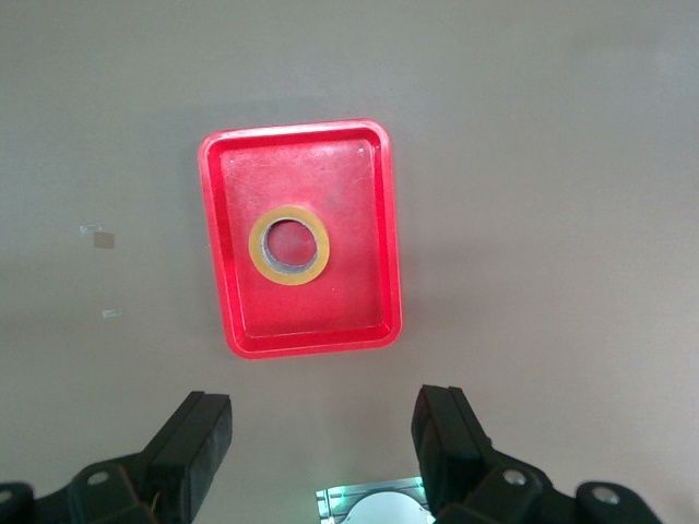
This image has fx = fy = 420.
Prompt: Should I tell someone to clear more table space for the tape than for the red tray located at 295,191? Answer in JSON.
Response: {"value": "no"}

Prompt: Would the red tray located at 295,191 take up less room on the table than the tape? Answer in JSON.
Response: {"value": "no"}

